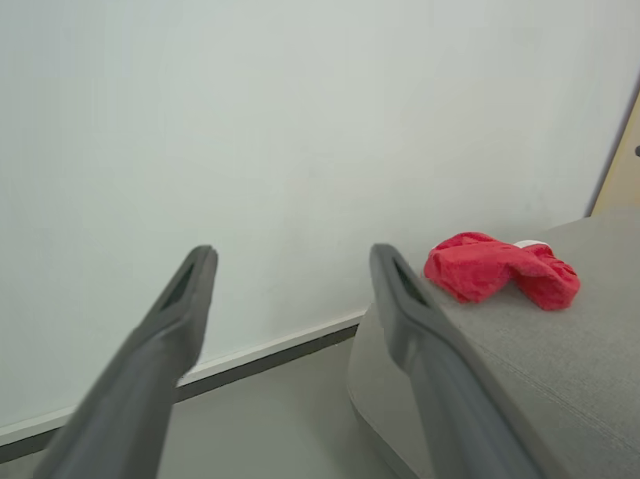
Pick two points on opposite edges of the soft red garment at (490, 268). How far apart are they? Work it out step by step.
Actual size ≈ 19.5 cm
Edge pixels: (426, 263), (577, 277)
Size in pixels = sqrt((577 - 426)^2 + (277 - 263)^2) = 152 px
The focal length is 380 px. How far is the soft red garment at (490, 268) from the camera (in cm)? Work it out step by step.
Depth = focal length * actual size / size in pixels = 380 * 19.5 / 152 = 48.8 cm
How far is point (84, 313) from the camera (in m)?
0.576
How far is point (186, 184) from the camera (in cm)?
58.5
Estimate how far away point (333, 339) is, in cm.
92.5
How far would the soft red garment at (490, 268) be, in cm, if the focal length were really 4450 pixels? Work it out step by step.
Depth = focal length * actual size / size in pixels = 4450 * 19.5 / 152 = 570.9 cm
